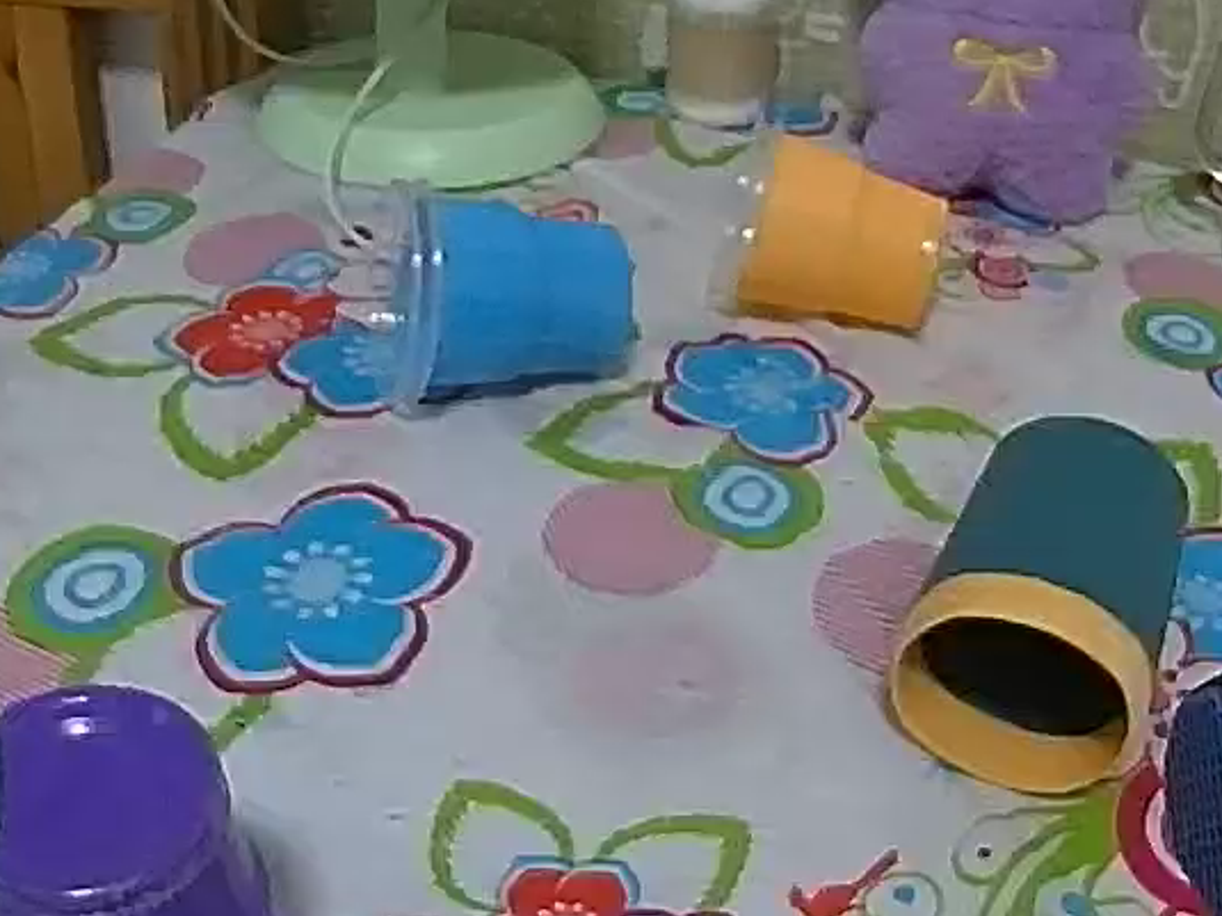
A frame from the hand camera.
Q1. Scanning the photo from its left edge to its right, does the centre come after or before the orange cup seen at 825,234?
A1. before

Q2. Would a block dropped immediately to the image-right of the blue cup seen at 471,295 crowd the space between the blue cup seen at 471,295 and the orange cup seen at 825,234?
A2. yes

